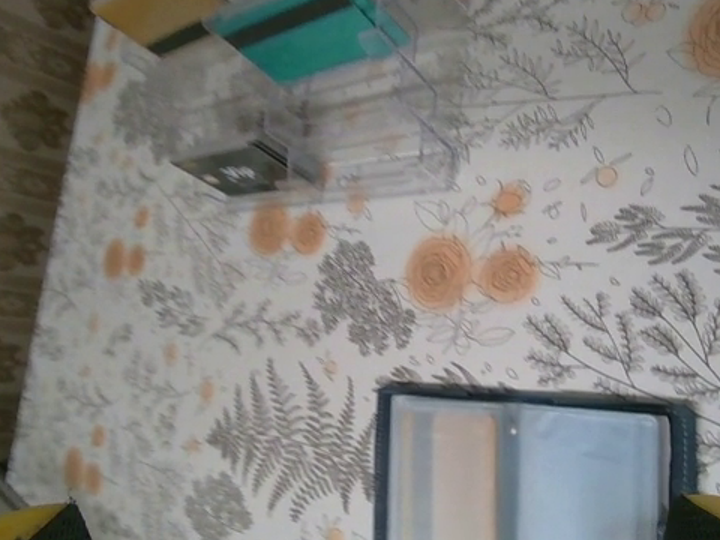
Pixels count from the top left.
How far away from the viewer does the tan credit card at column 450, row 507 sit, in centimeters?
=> 27.9cm.
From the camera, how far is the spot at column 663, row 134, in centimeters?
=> 25.4cm or so.
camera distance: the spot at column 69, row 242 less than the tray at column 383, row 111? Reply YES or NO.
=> NO
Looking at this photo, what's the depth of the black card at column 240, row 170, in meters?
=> Somewhere near 0.391m.
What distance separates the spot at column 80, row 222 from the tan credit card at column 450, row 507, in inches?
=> 19.6in
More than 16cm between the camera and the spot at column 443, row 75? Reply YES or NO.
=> YES
